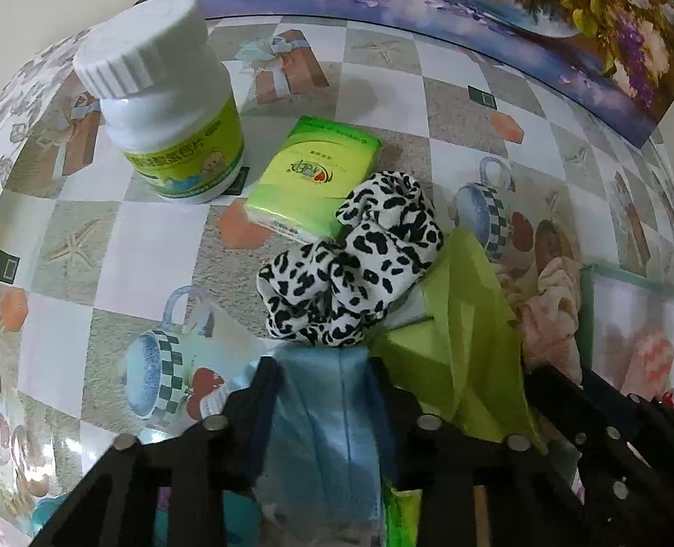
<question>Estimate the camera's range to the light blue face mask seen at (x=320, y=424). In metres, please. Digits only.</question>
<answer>0.104</answer>
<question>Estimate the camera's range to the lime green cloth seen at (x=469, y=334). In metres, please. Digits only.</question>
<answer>0.113</answer>
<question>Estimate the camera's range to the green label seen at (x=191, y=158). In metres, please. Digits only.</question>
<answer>0.113</answer>
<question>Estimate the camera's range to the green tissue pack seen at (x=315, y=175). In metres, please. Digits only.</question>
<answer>0.137</answer>
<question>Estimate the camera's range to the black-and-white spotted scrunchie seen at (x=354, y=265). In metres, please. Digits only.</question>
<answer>0.106</answer>
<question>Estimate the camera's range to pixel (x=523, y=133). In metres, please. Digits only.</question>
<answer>0.192</answer>
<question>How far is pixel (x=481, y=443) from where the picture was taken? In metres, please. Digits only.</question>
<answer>0.069</answer>
